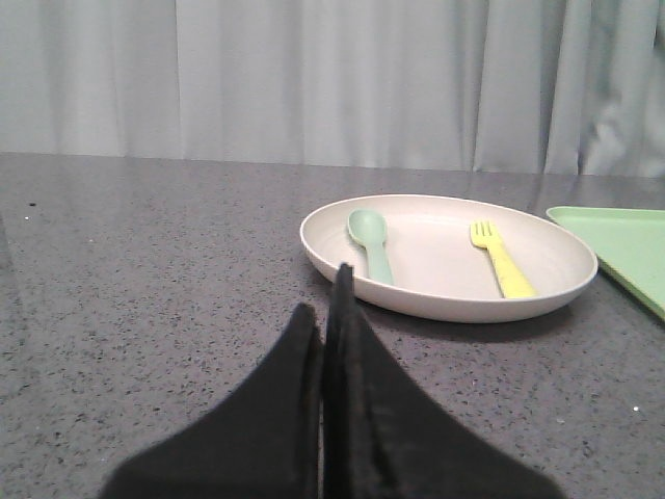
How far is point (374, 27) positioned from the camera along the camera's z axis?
0.71m

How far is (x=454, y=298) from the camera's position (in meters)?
0.30

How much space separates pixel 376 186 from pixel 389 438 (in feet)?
2.01

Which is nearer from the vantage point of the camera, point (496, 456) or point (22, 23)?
point (496, 456)

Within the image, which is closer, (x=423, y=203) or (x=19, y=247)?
(x=19, y=247)

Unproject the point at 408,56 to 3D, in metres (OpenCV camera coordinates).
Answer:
(0.107, -0.241, 0.726)

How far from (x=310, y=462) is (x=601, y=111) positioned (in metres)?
0.83

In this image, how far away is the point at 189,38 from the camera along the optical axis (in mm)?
716

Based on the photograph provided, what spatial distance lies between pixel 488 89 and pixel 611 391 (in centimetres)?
54.6

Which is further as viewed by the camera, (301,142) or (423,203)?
(301,142)

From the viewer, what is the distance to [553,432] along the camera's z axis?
24.5 cm

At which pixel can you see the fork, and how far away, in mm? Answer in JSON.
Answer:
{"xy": [499, 259], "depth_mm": 414}

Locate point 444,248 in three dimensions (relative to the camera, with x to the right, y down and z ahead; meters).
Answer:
(0.099, 0.020, 0.456)

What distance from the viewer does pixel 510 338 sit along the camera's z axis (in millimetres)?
326

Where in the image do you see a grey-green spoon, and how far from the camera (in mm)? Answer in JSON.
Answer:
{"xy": [371, 242], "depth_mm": 436}

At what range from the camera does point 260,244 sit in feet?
1.51

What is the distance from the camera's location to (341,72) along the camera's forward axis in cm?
73.4

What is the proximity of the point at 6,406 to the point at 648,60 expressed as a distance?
0.84 meters

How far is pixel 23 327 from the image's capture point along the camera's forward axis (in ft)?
1.02
